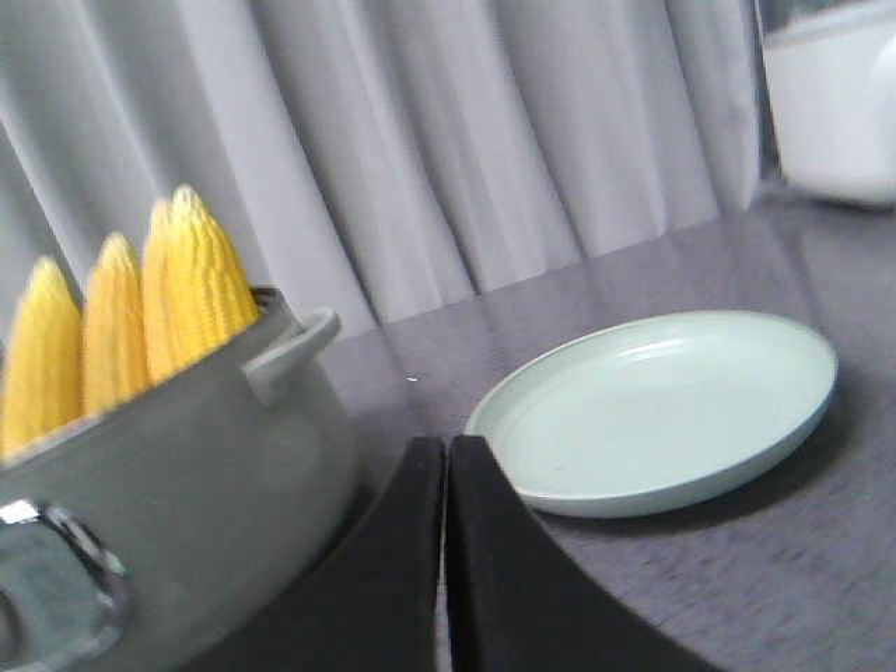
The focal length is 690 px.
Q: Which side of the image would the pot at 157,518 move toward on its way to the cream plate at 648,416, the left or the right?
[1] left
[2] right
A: 2
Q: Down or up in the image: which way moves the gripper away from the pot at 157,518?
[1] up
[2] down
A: 1
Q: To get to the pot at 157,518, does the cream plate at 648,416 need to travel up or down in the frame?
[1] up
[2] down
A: 2
